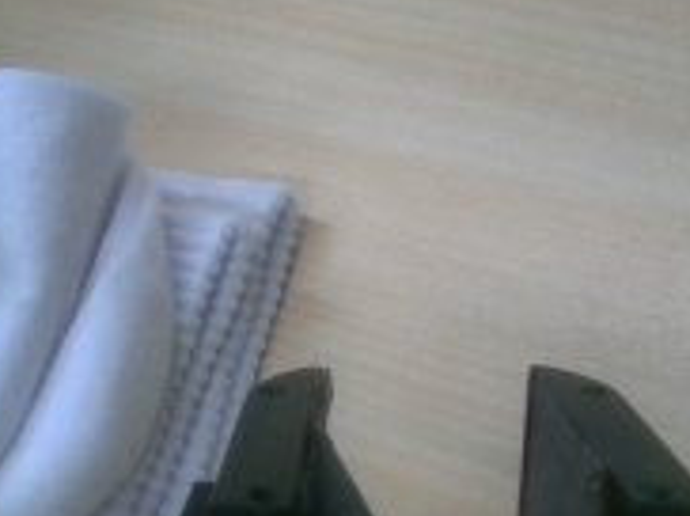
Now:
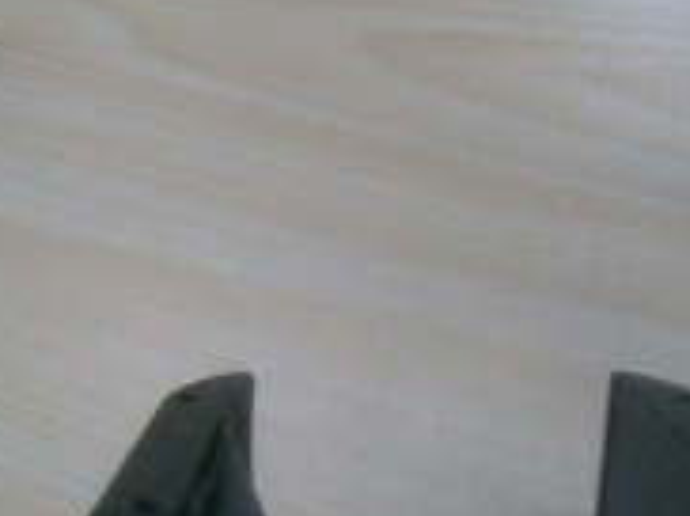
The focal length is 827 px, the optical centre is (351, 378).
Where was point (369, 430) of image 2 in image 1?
[632, 354]
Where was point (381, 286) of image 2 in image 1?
[632, 186]
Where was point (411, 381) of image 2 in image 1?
[676, 297]
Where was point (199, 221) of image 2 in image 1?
[409, 115]
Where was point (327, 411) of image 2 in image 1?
[582, 333]
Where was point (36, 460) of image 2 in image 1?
hidden
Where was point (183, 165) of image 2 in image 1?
[382, 46]
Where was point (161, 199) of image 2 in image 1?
[361, 89]
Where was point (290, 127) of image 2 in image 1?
out of view
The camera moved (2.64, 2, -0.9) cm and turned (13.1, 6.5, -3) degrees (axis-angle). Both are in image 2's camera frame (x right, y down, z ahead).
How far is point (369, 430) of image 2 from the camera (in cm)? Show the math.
In image 1: (632, 354)
Lens distortion: small
With the camera's turn undone = (632, 354) rotated by (-13.1, -6.5, 3) degrees = (531, 556)
Disparity in x = 531 - 369 = 162 px
Pixels from centre = 531 - 351 = 180 px
Depth = (focal length · move right - pixels from centre · move ahead) / disparity = (827 · 2.64 - 180 · (-0.9)) / 162 = (2183.28 - (-162)) / 162 = 2345.28 / 162 = 14.5 cm
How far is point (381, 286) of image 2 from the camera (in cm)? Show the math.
In image 1: (632, 186)
Lens distortion: small
With the camera's turn undone = (632, 186) rotated by (-13.1, -6.5, 3) degrees = (529, 393)
Disparity in x = 529 - 381 = 148 px
Pixels from centre = 529 - 351 = 178 px
Depth = (focal length · move right - pixels from centre · move ahead) / disparity = (827 · 2.64 - 178 · (-0.9)) / 148 = (2183.28 - (-160.2)) / 148 = 2343.48 / 148 = 15.8 cm
